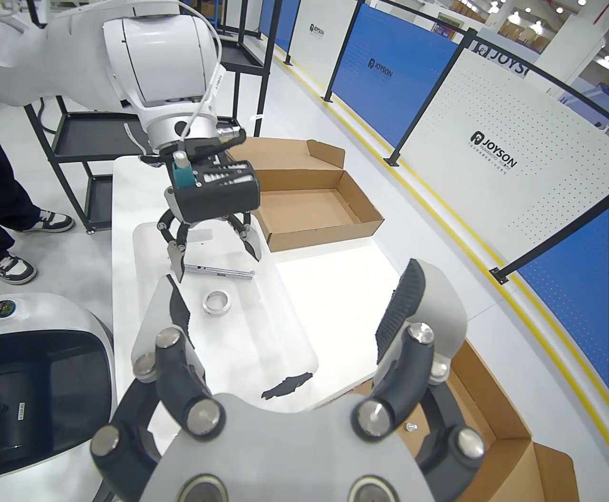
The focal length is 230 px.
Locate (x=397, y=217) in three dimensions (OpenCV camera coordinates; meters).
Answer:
(0.851, -0.285, 1.852)

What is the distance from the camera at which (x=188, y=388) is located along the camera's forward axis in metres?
0.067

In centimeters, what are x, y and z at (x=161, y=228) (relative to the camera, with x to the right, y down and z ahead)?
(-15.8, -2.9, 27.3)

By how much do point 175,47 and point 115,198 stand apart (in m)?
0.393

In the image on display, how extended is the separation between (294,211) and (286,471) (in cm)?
58.2

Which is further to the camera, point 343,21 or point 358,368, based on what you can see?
point 343,21

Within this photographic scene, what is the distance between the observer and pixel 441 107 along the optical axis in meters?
1.982

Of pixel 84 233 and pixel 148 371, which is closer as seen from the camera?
pixel 148 371

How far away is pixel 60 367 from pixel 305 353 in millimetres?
613

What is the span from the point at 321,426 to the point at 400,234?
6.148 feet

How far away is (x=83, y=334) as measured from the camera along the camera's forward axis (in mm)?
546

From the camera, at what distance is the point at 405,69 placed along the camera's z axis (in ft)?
7.053

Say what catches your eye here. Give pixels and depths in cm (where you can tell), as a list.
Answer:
- shallow translucent white tray (285, 342): 39.5 cm
- small screw (411, 428): 35.8 cm
- black metal rack (71, 139): 81.9 cm
- thin metal rod (220, 272): 43.7 cm
- metal ring (217, 310)

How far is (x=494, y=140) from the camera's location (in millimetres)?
1713

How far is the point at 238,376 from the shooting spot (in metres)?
0.347

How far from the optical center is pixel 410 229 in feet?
5.941

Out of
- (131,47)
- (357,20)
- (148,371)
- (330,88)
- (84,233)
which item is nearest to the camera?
(148,371)

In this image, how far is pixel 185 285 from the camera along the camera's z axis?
0.410m
